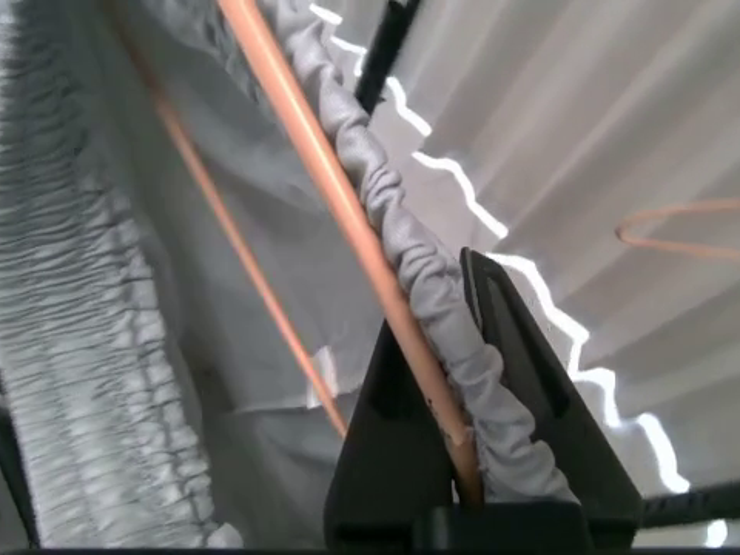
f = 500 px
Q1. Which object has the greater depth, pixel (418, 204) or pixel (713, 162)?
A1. pixel (418, 204)

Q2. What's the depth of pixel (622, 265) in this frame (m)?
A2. 1.237 m

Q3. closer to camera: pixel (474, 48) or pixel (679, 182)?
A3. pixel (679, 182)

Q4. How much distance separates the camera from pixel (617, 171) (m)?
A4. 1.174 m

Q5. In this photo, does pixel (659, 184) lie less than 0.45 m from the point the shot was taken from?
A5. no

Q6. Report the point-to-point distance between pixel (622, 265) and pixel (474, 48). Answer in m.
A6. 0.705 m

